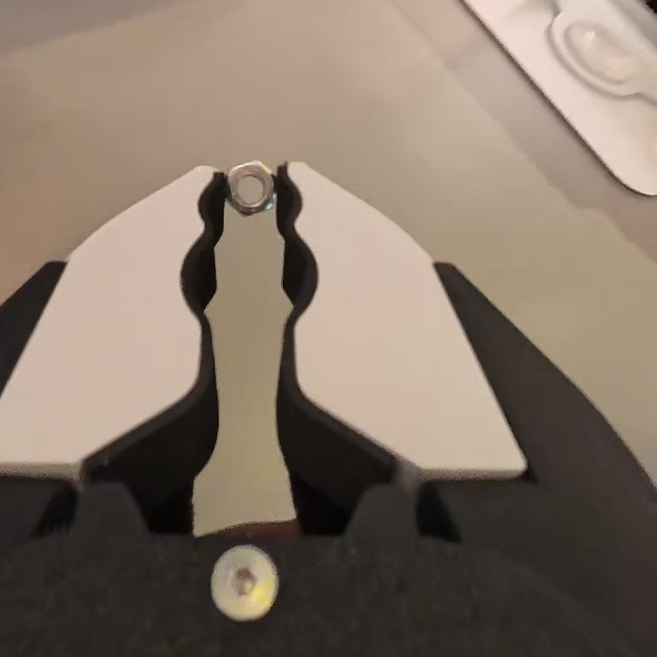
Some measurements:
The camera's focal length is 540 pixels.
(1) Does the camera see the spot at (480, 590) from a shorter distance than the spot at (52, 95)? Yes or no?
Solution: Yes
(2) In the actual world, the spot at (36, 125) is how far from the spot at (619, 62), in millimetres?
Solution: 435
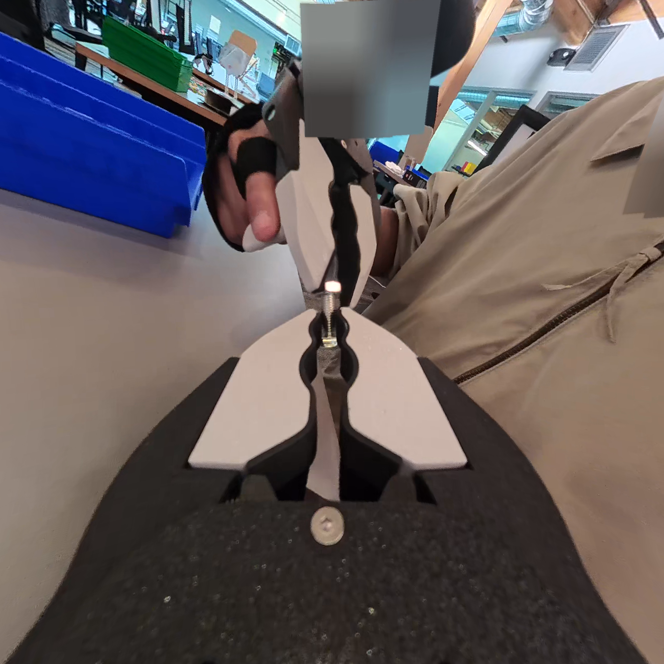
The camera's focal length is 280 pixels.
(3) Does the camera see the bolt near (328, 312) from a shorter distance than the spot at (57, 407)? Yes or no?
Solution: Yes
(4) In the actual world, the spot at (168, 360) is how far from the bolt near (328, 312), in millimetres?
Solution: 167
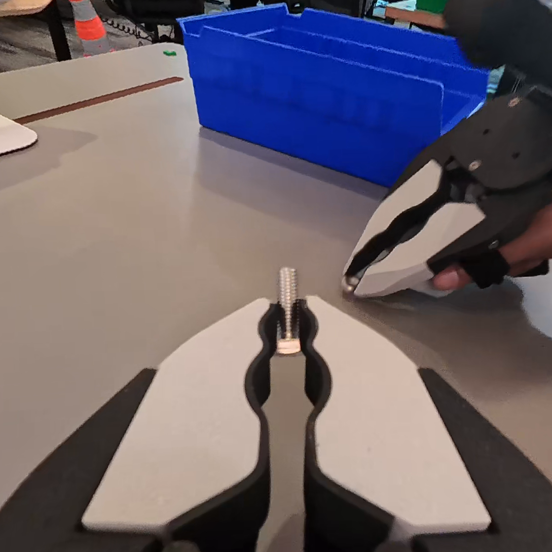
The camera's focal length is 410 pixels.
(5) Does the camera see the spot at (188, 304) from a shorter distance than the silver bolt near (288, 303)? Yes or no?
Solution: No
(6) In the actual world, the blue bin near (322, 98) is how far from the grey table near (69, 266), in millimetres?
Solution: 272
